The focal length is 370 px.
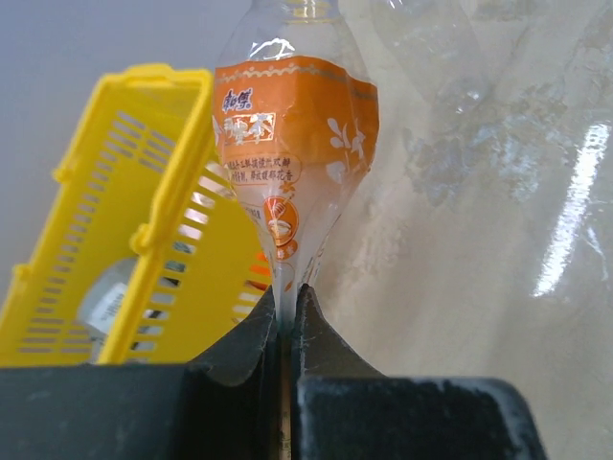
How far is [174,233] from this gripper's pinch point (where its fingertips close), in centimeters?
19.7

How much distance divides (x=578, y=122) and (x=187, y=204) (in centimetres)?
36.0

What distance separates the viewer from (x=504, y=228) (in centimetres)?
35.7

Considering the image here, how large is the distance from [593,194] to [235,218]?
0.323 metres

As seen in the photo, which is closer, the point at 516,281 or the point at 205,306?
the point at 516,281

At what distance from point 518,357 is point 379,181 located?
0.800 ft

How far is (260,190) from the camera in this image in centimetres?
9.2

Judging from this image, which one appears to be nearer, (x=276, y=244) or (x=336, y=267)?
(x=276, y=244)

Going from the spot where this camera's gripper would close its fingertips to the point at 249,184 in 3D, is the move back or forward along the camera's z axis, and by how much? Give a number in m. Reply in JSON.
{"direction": "back", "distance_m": 0.054}

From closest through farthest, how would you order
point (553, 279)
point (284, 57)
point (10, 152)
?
point (284, 57)
point (553, 279)
point (10, 152)

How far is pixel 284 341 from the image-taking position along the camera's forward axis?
0.305 ft

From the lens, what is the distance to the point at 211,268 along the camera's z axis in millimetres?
365

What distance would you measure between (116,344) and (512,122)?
1.395 ft

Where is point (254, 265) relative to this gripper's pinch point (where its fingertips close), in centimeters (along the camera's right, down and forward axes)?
(-5.6, 1.2, 26.1)

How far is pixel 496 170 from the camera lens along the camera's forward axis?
1.235 ft

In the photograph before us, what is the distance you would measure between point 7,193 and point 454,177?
0.576 m

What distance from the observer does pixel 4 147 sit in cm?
48.8

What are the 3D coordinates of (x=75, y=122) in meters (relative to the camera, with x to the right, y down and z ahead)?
(-0.346, -0.161, 0.537)

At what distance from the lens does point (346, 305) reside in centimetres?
44.8

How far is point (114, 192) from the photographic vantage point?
0.546 m

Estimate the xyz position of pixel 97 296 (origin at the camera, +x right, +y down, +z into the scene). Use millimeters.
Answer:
(-268, 79, 460)

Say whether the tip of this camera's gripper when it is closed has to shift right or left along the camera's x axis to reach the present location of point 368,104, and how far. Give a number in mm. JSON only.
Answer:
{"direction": "right", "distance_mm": 24}

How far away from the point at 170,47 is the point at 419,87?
0.412 m

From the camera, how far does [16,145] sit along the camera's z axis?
496 mm

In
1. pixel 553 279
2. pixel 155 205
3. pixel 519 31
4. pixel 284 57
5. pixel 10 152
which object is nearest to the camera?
pixel 284 57

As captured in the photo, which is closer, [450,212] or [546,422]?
[546,422]

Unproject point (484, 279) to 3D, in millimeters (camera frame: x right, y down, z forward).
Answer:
(165, 44, 356)
